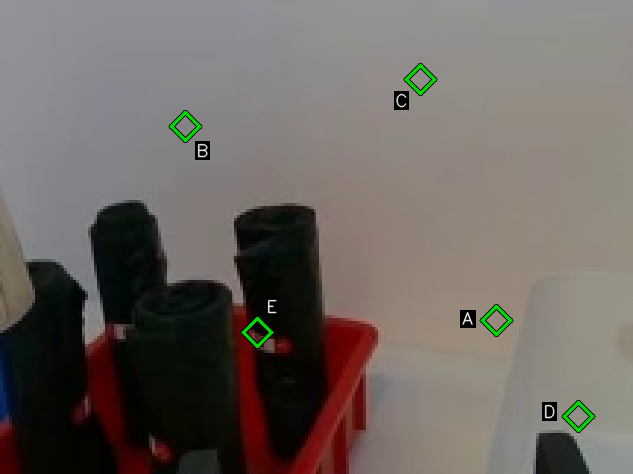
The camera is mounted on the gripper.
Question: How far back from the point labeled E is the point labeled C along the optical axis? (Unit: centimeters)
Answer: About 7.7 cm.

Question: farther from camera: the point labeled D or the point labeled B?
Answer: The point labeled B.

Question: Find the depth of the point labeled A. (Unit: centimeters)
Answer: About 59.1 cm.

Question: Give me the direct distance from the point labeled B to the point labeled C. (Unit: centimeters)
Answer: About 19.3 cm.

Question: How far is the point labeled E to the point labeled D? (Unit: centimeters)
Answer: About 22.0 cm.

